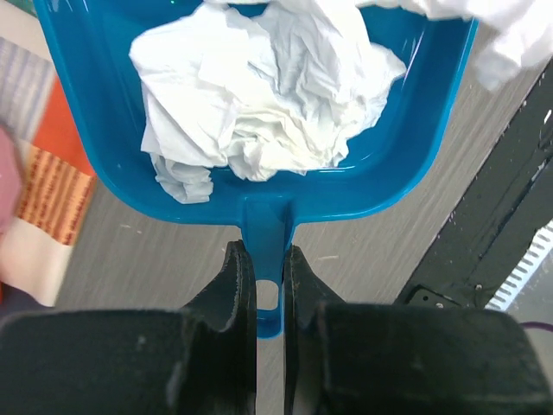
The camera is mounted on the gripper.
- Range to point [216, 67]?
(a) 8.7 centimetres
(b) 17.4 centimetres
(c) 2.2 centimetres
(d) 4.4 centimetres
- (a) 8.7 centimetres
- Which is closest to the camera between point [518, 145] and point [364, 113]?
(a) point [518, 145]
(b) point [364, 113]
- (b) point [364, 113]
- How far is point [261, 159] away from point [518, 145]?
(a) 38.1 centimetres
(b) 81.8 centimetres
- (a) 38.1 centimetres
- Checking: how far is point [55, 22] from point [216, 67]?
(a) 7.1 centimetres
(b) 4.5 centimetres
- (b) 4.5 centimetres
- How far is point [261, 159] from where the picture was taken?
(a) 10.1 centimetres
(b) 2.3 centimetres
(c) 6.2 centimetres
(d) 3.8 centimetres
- (a) 10.1 centimetres
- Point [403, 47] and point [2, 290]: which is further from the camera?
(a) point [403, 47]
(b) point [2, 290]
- (b) point [2, 290]
